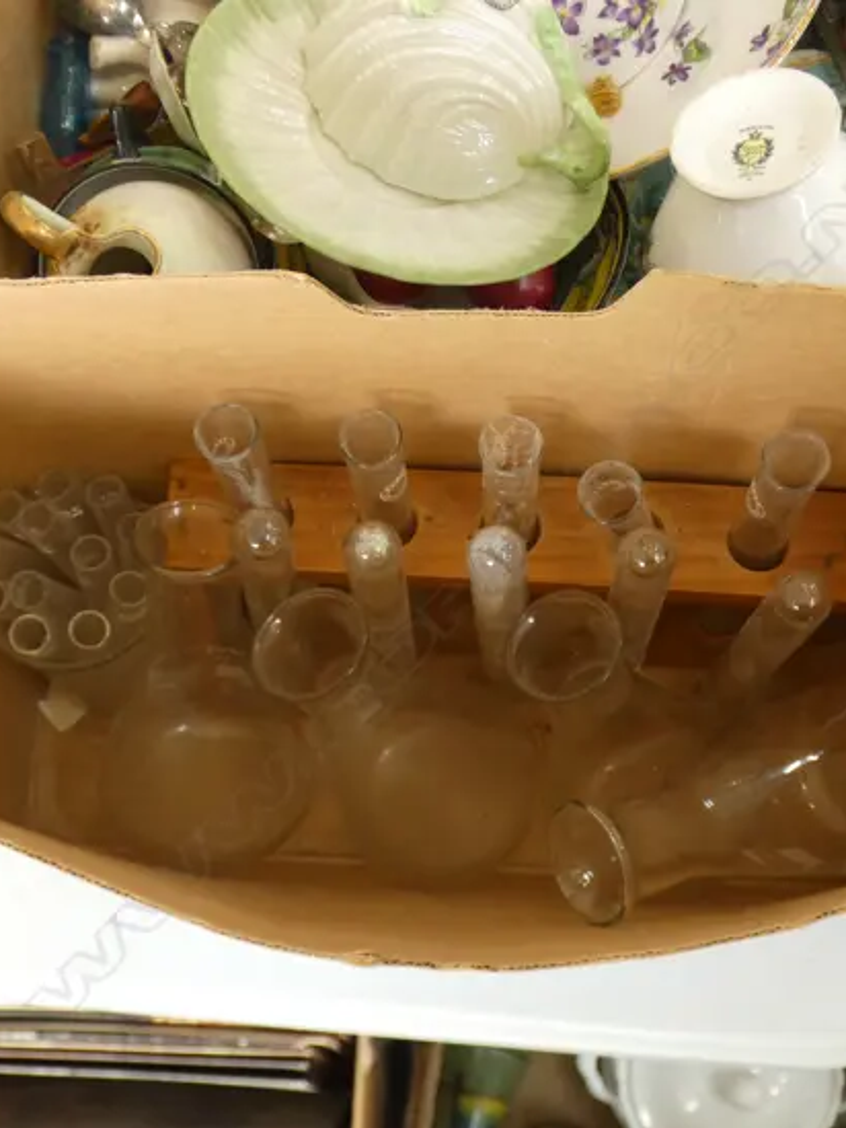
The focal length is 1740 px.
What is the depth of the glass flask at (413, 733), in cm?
55.4
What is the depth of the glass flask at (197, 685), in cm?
56.3
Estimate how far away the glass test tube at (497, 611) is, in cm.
55.2
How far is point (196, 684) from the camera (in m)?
0.526
